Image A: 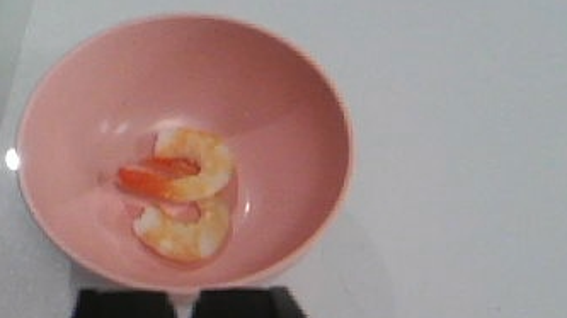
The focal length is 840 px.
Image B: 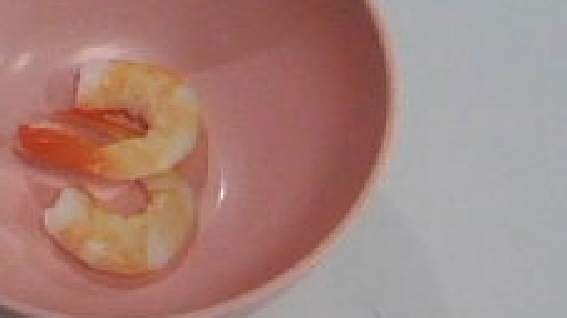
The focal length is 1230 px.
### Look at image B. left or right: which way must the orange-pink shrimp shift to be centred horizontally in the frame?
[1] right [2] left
1

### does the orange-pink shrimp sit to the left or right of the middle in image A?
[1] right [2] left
2

